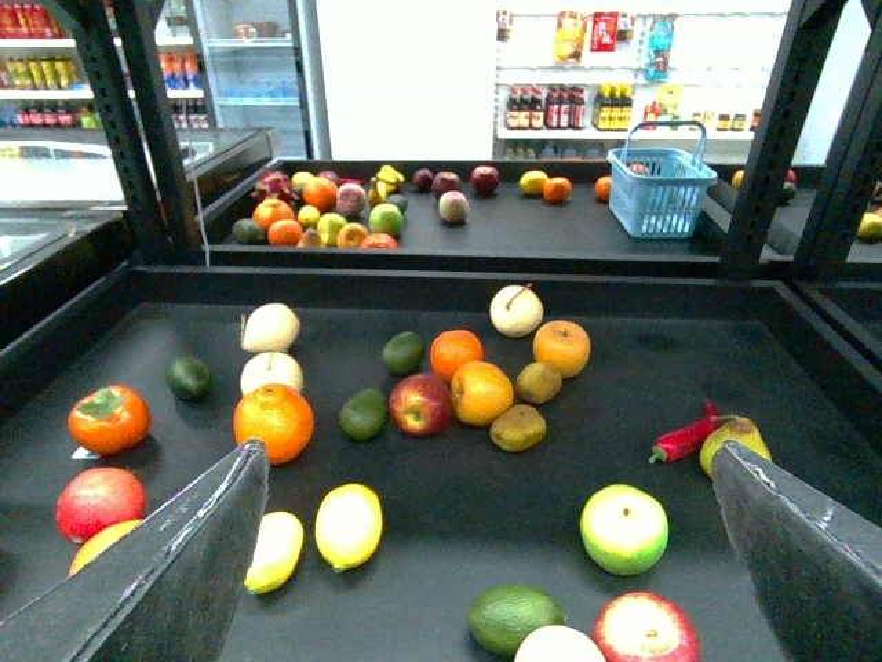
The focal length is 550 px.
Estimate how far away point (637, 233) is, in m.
1.385
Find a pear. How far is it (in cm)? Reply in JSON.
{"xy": [739, 428], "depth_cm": 62.4}
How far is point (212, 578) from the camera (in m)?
0.081
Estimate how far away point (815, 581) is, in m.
0.076
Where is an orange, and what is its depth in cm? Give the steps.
Position in the image: (273, 414)
Edge pixels: (240, 401), (308, 441)
Size in the image = sqrt((308 - 240)**2 + (441 - 401)**2) = 79 px
Actual size ~ 9.4 cm
Distance from the camera = focal length * actual size / size in the image = 550 * 9.4 / 79 = 65.4 cm
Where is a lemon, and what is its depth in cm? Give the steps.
Position in the image: (350, 513)
Edge pixels: (349, 484), (349, 567)
Size in the image = 567 - 484 = 83 px
Actual size ~ 8.0 cm
Distance from the camera = focal length * actual size / size in the image = 550 * 8.0 / 83 = 53.0 cm
